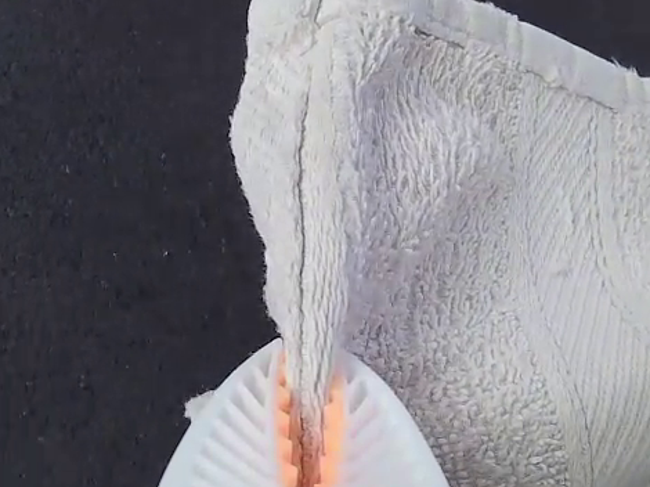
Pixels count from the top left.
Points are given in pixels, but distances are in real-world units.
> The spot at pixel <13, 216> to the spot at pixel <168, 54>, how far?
They're about 6.5 cm apart.
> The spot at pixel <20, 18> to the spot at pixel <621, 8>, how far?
They're about 20.2 cm apart.
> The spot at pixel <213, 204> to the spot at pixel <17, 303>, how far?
They're about 6.1 cm apart.
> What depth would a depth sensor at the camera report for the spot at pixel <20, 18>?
Depth: 21.0 cm.
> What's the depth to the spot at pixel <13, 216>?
Estimated at 19.6 cm.
